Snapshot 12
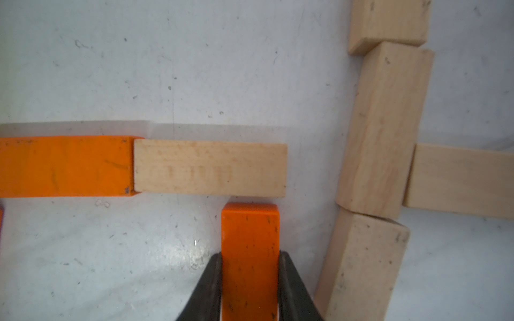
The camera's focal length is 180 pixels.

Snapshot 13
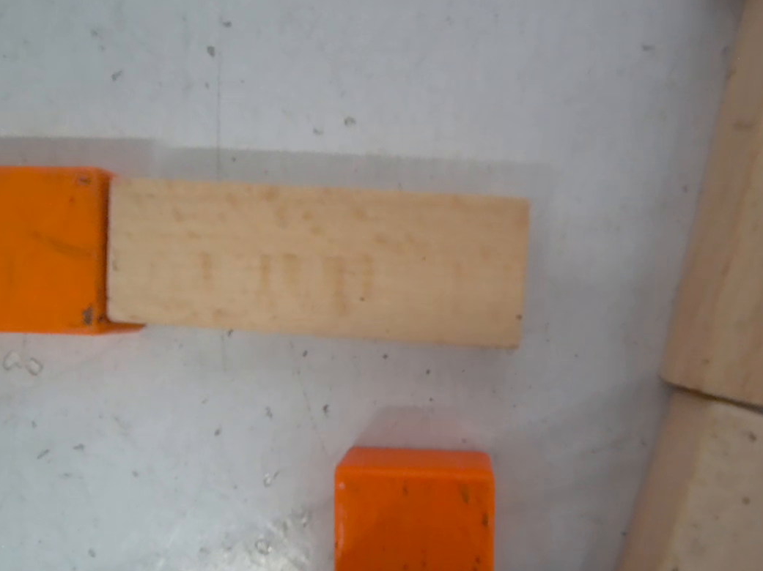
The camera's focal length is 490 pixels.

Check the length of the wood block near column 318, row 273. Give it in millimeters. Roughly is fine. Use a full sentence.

Tip to tip, the wood block near column 318, row 273 measures about 76 millimetres.

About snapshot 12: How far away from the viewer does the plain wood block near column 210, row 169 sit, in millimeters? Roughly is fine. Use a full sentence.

Relative to the camera, the plain wood block near column 210, row 169 sits at a depth of 89 millimetres.

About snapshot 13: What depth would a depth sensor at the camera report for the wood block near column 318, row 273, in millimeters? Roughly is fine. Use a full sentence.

The estimated depth of the wood block near column 318, row 273 from the camera is 89 millimetres.

